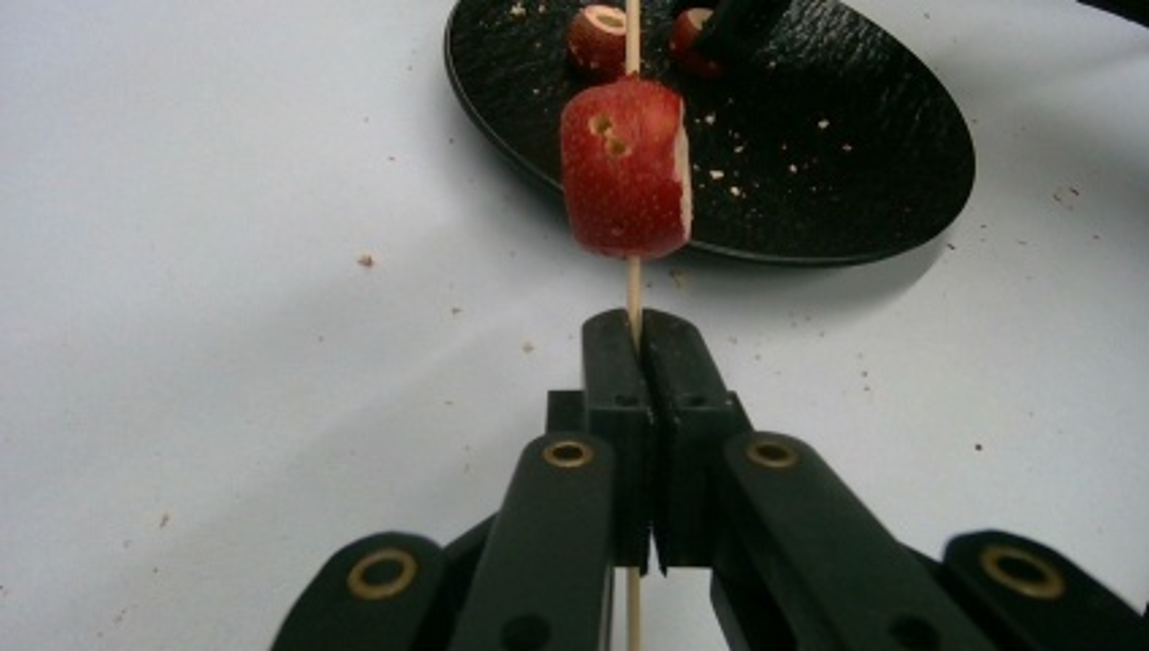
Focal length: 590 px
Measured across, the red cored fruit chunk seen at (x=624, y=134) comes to 1.8 cm.
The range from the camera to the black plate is 23.3 cm.
